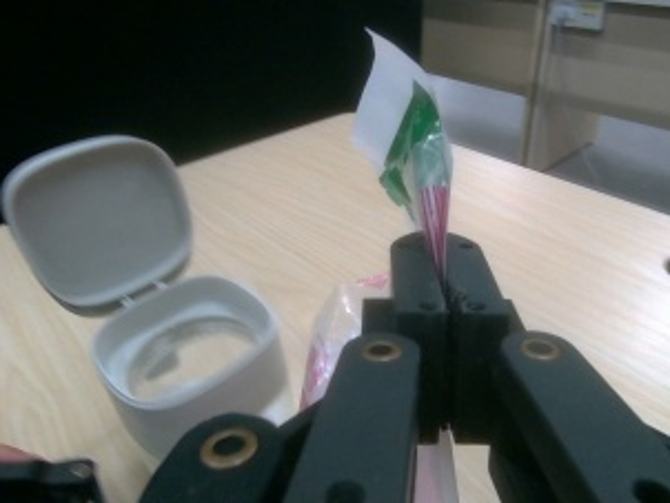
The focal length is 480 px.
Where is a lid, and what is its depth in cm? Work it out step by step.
Location: (94, 200)
Edges: (65, 144), (138, 291)
Span in pixels = √((138 − 65)² + (291 − 144)²) = 164 px
Actual span ≈ 7.8 cm
Distance from the camera = focal length × actual span / span in pixels = 480 × 7.8 / 164 = 22.8 cm
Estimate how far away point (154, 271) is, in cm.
25.1
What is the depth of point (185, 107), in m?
0.89
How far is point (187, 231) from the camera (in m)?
0.26
